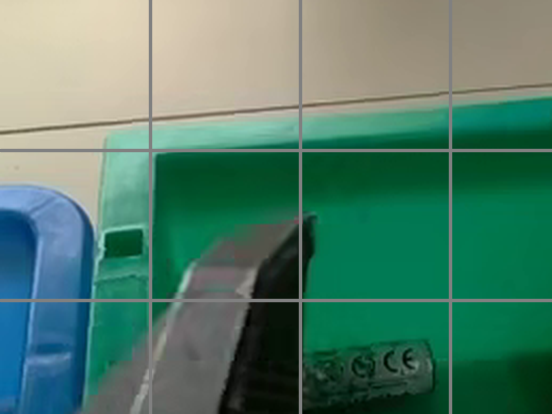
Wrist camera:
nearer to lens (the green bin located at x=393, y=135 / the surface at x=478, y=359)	green bin located at x=393, y=135
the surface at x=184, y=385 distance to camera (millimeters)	65
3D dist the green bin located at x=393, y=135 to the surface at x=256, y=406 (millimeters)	117
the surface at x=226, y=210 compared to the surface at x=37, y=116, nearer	surface at x=226, y=210
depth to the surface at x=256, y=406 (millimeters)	68
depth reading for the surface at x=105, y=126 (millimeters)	304
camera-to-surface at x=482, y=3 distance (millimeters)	367
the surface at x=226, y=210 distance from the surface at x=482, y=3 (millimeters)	228
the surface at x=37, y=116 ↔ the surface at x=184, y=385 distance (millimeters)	261
